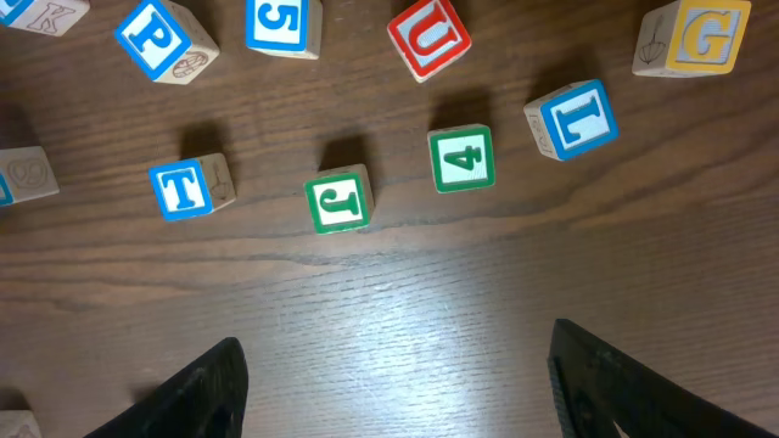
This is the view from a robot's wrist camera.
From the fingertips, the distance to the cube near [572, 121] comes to 15.2 cm.
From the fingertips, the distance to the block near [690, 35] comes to 19.7 cm.
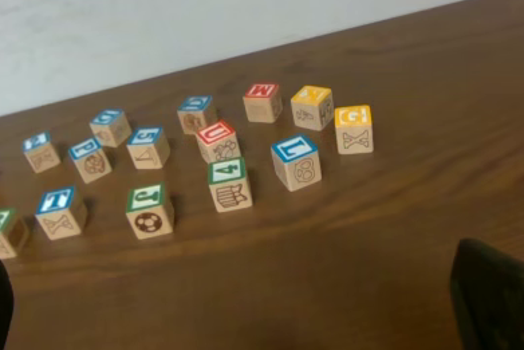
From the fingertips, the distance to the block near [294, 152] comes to 26.3 cm.
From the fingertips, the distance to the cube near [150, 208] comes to 24.9 cm.
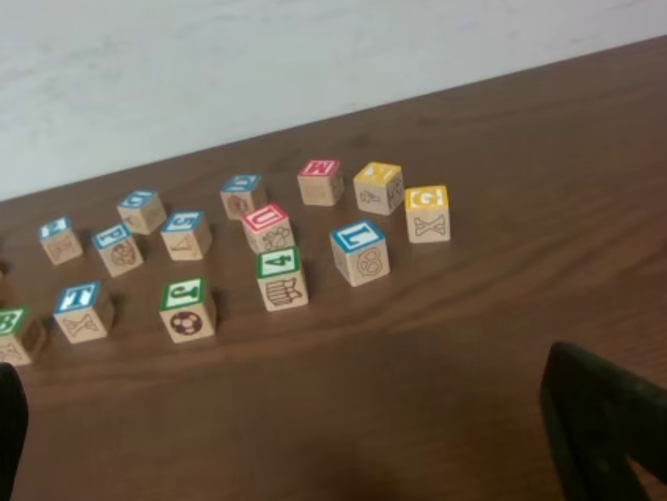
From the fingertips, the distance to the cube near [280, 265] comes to 25.3 cm.
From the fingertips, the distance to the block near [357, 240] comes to 26.3 cm.
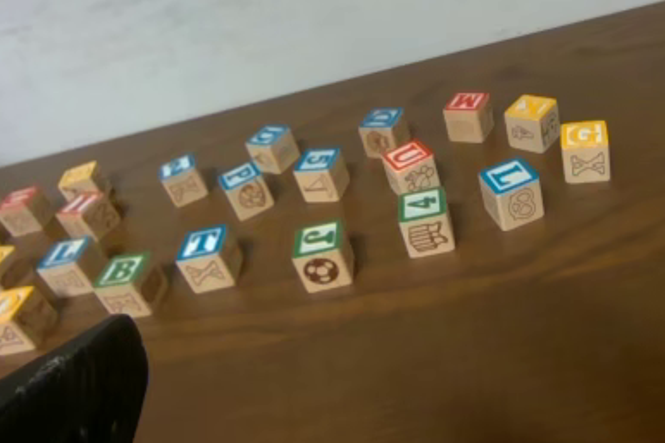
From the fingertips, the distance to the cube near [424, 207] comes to 25.4 cm.
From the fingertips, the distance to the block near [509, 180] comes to 26.4 cm.
